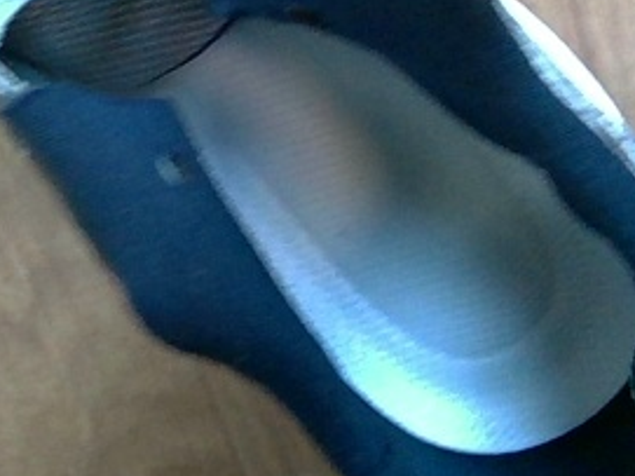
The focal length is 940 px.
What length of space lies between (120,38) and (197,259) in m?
0.038

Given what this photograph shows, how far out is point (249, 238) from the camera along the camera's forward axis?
0.119 m

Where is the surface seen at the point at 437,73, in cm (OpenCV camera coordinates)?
(1.4, -1.9, 11.1)

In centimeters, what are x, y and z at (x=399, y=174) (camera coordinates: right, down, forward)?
(1.4, -1.1, 16.6)

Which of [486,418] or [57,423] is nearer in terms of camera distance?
[486,418]

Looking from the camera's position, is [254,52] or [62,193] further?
[254,52]

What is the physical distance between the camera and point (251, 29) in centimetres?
14.5

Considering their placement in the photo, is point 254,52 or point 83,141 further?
point 254,52

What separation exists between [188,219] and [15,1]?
0.037 meters

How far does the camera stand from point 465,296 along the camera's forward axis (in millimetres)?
174

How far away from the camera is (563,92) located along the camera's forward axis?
120 millimetres

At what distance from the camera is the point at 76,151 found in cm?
9.9

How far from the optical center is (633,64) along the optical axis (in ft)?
0.709

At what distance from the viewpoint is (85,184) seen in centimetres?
9.9

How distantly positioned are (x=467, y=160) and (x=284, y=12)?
6.6 cm

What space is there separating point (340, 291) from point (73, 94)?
8.1cm

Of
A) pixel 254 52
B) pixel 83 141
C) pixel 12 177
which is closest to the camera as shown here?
pixel 83 141

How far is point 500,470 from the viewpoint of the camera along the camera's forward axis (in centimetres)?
15.5

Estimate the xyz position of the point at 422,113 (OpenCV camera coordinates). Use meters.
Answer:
(0.017, -0.021, 0.159)

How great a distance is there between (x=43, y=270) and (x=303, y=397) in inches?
4.64

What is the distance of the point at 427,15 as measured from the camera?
0.330ft

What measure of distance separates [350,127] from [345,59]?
0.013 meters

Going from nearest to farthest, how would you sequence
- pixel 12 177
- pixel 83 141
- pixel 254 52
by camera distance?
1. pixel 83 141
2. pixel 254 52
3. pixel 12 177
